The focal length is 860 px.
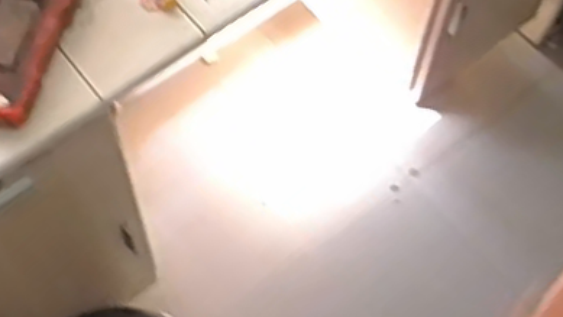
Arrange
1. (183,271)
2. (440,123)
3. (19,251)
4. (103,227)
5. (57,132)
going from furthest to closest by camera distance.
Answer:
(440,123)
(183,271)
(103,227)
(19,251)
(57,132)

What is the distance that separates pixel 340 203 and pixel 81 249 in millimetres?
560

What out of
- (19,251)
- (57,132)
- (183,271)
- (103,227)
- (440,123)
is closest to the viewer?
(57,132)

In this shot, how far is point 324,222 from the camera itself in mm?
1499

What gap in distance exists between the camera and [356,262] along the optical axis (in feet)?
5.012

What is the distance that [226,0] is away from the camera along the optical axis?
828 mm

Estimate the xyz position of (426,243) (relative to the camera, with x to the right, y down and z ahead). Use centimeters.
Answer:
(24.6, 14.5, 154.6)

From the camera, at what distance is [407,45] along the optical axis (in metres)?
1.527

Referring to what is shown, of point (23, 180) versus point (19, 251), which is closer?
point (23, 180)

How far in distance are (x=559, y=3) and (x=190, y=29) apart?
3.086 feet

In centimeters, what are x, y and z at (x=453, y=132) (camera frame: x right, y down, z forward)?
(29.8, -4.8, 155.9)

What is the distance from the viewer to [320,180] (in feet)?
4.918

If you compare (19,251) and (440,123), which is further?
(440,123)

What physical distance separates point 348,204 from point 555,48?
0.500 meters

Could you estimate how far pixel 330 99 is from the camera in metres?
1.503

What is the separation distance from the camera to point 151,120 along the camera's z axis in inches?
62.55

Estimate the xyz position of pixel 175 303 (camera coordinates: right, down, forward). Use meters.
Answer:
(-0.172, 0.233, 1.397)

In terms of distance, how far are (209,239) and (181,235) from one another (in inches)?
1.98

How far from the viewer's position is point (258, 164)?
1.452 m

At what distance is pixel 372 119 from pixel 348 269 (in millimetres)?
263

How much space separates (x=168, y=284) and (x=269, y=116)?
0.326 m

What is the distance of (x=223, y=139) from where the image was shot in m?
1.427

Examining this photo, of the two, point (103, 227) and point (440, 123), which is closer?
point (103, 227)
